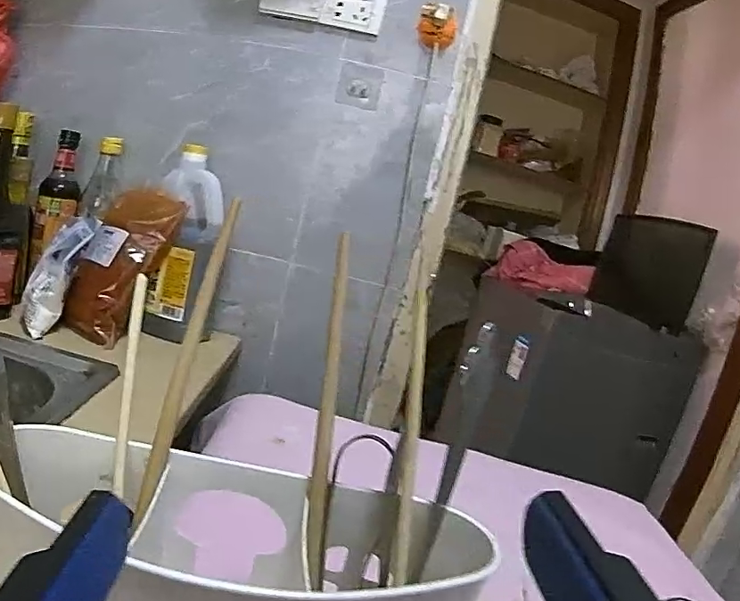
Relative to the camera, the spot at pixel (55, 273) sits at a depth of 575 mm.
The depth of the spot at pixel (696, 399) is 1215 mm.
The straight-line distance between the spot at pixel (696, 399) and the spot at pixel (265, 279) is 1126 mm.
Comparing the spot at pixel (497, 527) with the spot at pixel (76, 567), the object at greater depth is the spot at pixel (497, 527).
